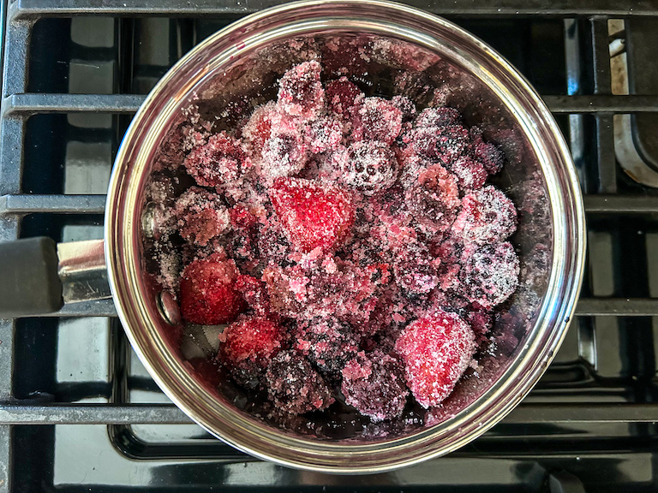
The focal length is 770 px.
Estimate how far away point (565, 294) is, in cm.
32.9
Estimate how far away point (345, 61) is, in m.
0.351
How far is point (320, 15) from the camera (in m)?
0.324
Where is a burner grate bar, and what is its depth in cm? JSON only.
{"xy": [71, 103], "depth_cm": 34.3}
